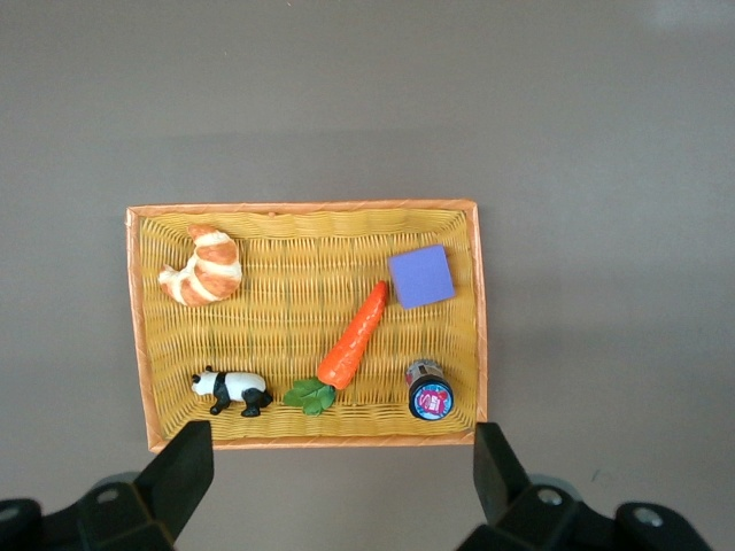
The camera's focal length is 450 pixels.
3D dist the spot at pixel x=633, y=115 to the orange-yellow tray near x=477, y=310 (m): 0.329
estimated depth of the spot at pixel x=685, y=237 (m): 0.572
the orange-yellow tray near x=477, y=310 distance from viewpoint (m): 0.501
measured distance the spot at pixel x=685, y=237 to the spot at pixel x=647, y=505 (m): 0.595
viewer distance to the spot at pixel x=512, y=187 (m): 0.563
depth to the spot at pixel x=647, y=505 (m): 0.099
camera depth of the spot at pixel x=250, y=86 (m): 0.548
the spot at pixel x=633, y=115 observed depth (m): 0.560
